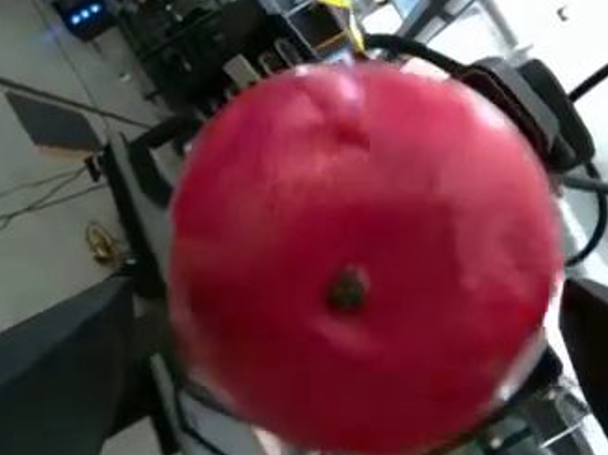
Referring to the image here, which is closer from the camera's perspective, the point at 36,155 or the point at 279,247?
the point at 279,247

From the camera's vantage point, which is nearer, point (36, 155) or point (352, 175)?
point (352, 175)

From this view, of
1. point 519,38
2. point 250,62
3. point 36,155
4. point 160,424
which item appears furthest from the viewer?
point 519,38

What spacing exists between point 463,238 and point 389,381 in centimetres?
2.5

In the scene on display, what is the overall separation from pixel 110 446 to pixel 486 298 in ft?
9.385

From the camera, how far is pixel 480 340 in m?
0.092

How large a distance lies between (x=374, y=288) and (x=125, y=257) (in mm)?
3778

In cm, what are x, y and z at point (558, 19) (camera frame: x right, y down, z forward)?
(151.3, -124.1, 357.4)

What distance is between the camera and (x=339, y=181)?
8.8cm

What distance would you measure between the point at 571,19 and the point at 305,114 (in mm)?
3872

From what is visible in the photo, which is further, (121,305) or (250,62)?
(250,62)

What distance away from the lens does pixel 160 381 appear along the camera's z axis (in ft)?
3.389

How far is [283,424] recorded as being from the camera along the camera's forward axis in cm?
10.2

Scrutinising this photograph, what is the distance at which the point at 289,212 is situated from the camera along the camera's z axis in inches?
3.51

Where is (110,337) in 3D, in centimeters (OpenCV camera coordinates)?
(-3.1, 1.8, 9.7)

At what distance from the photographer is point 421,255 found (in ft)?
0.293

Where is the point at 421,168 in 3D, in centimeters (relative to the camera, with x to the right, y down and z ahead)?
(1.7, -0.9, 8.8)

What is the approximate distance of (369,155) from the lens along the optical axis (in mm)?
88

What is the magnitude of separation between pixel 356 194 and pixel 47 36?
5822mm

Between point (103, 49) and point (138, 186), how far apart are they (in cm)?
513.0

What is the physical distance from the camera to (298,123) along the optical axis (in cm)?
9.1

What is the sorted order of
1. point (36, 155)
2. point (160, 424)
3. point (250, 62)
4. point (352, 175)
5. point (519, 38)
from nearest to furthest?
point (352, 175), point (250, 62), point (160, 424), point (36, 155), point (519, 38)

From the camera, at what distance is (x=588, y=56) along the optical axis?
138.76 inches
